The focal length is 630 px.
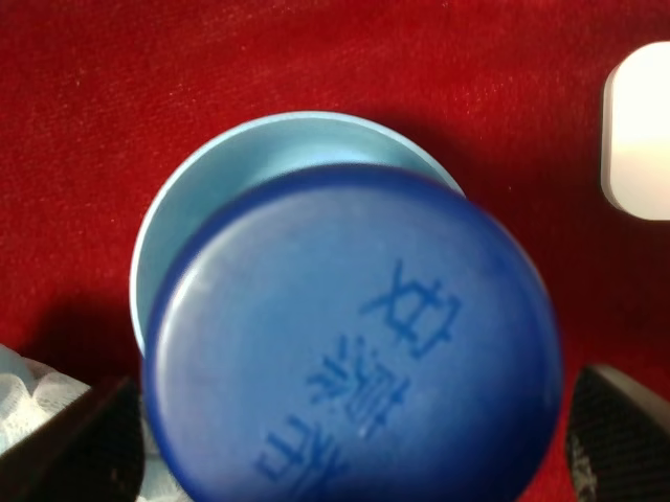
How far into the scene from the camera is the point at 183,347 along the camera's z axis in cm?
7.2

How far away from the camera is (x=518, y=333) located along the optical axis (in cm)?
7.2

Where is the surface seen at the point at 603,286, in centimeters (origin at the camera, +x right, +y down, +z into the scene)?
(10.1, 1.2, 24.7)

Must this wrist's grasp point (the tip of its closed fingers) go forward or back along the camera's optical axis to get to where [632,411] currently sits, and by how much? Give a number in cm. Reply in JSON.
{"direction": "back", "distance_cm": 3.2}

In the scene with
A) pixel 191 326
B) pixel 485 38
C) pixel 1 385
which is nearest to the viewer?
pixel 191 326

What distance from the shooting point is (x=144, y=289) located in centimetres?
19.6

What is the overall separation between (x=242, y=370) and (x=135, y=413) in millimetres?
38

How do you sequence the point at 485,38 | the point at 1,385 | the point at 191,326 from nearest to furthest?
1. the point at 191,326
2. the point at 1,385
3. the point at 485,38

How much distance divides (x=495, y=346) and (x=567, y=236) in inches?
7.34

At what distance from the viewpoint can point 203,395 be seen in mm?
73

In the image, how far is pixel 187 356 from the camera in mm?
73

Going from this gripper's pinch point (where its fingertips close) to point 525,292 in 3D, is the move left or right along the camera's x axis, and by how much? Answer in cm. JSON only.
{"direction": "right", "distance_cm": 1.8}

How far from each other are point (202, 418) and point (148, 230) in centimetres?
12.8

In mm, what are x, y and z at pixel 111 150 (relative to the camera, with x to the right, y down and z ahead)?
(-88, -40, 244)

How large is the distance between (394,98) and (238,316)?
18.2 centimetres

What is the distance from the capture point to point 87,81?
9.49 inches

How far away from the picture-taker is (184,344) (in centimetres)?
7.2

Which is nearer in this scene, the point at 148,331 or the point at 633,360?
the point at 148,331

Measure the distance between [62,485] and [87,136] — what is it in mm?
190

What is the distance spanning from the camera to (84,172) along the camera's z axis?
0.246 m

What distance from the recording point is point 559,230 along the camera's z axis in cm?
24.4

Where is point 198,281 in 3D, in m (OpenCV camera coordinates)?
(-0.016, 0.003, 0.072)

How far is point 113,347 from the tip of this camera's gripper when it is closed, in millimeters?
162

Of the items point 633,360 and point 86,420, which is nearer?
point 86,420

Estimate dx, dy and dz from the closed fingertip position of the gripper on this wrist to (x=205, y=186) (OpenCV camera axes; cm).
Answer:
(-4.8, -5.3, 8.5)

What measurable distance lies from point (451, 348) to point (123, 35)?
0.212 m
